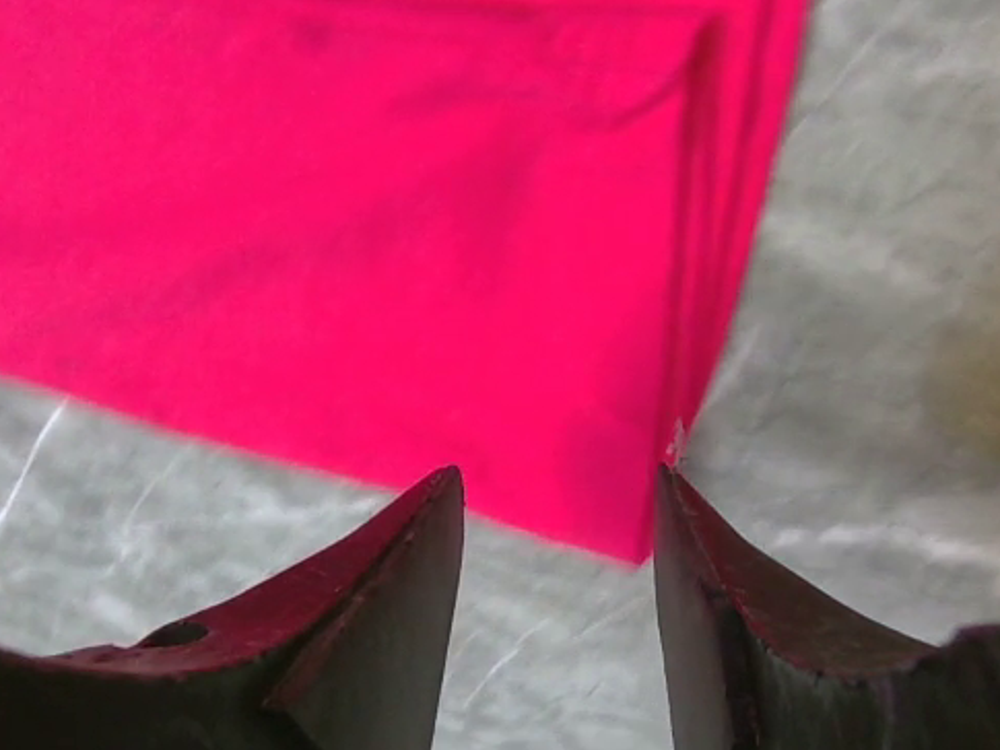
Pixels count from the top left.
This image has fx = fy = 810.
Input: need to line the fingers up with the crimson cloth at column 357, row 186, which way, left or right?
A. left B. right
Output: A
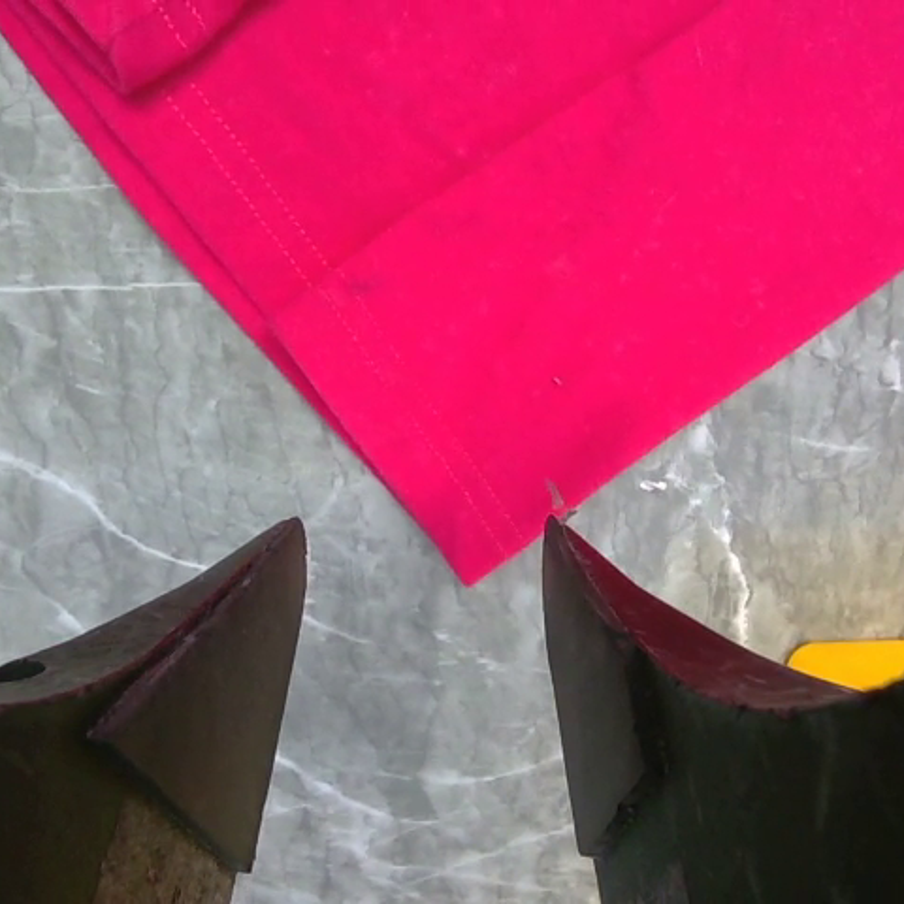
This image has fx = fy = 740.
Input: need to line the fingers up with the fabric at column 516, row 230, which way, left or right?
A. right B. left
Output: A
